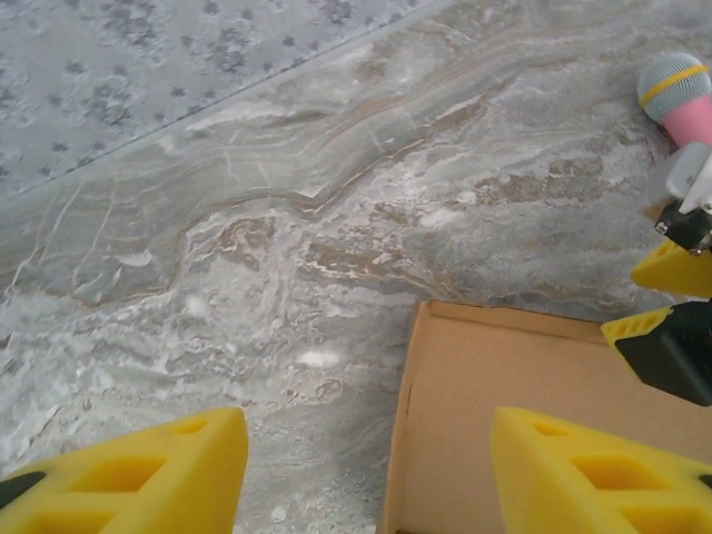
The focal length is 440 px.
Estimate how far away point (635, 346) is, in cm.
25.1
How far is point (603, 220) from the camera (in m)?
0.375
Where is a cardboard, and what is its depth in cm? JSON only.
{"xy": [478, 361], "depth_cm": 34.2}
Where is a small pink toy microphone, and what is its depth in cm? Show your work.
Position in the image: (673, 86)
Edge pixels: (674, 53), (674, 140)
Apparent size = 140 - 53 = 87 px
True size ≈ 7.2 cm
Distance from the camera = focal length × true size / apparent size = 440 × 7.2 / 87 = 36.4 cm
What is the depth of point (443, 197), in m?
0.385
